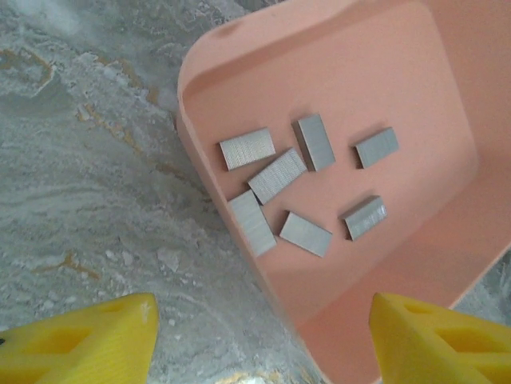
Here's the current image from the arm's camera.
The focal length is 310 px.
Move the jaws to point at the staples at pixel (275, 176): how far each way? I need it in centimetres. A rough figure will do. -> right by 1 cm, up by 2 cm
Move the jaws to point at the tray at pixel (383, 48): how far each way? I need it in centimetres. A rough figure will do. -> right by 6 cm, up by 7 cm
How far in front of the tool tip does the staples at pixel (275, 176) sit along the approach axis, ignoring sideways offset? I need it in centimetres. A rough figure will do. -> 6 cm
How far past the fingertips, in the pointing direction, is the tray at pixel (383, 48)? I need it in centimetres. A rough figure will do. -> 12 cm
